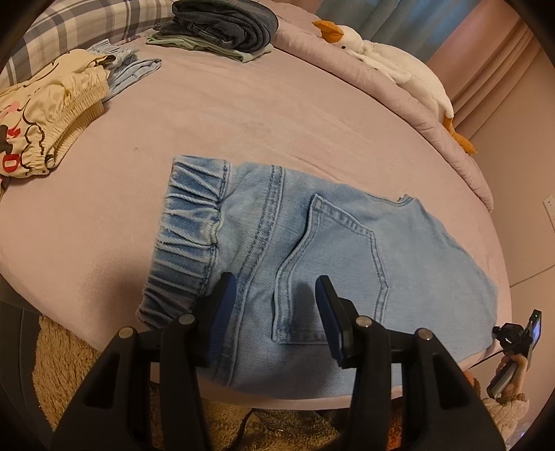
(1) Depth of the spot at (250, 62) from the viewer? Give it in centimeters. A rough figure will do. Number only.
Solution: 33
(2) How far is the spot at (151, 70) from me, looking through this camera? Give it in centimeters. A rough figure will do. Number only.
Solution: 21
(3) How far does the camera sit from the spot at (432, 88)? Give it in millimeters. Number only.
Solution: 556
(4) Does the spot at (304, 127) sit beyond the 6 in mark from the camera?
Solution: Yes.
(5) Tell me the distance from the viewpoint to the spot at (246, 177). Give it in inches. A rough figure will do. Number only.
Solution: 5
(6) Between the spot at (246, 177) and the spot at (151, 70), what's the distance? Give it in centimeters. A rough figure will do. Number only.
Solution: 27
